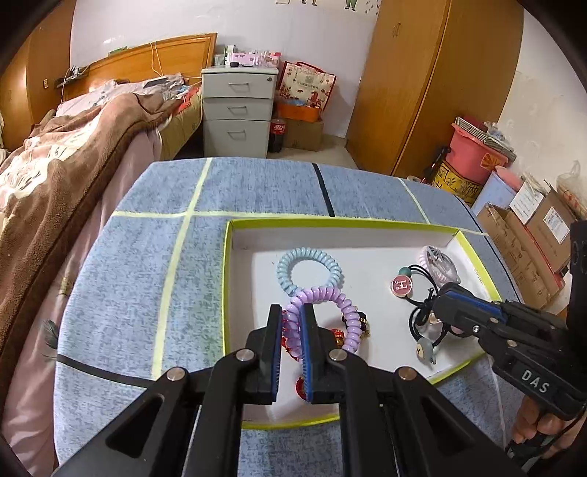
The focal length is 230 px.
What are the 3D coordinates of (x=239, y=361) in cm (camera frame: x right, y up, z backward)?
(-1.8, -4.0, -7.4)

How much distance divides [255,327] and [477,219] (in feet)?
1.476

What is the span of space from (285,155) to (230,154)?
0.371m

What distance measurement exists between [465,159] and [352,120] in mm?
967

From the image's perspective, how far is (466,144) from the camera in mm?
685

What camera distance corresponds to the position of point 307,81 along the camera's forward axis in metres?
1.141

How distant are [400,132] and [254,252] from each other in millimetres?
1043

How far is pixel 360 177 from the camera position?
1.039 feet

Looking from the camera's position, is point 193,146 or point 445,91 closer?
point 445,91

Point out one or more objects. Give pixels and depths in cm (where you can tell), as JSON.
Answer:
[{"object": "grey drawer cabinet", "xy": [239, 110], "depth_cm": 101.0}, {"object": "bed", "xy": [73, 161]}, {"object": "light blue spiral tie", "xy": [310, 270]}, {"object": "purple spiral hair tie", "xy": [345, 312]}]

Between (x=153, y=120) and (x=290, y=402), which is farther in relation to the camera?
(x=153, y=120)

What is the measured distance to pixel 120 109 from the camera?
0.457 meters

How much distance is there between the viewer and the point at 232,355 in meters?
0.078

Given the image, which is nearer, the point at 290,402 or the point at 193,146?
the point at 290,402

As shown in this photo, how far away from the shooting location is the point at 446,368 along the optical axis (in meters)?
0.145

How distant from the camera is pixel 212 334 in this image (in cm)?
14.6

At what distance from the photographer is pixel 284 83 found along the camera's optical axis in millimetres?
1143

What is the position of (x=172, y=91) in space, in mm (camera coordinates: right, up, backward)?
(-675, 928, -917)
